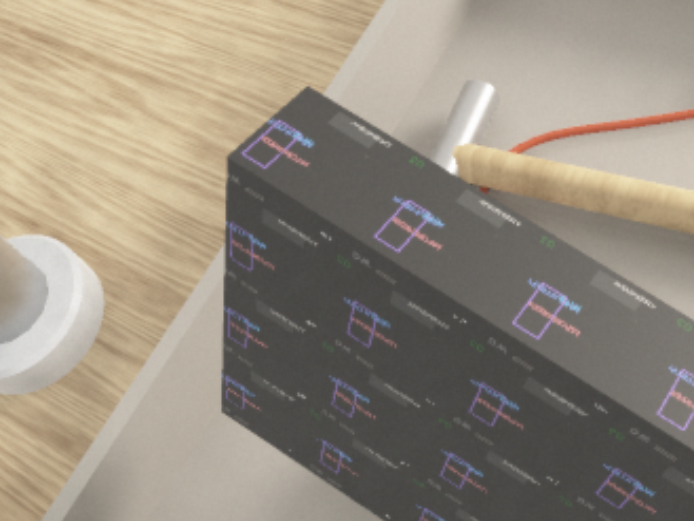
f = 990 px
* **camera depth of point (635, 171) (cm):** 63.4
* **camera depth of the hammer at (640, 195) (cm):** 59.1
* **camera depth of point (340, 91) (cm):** 64.8
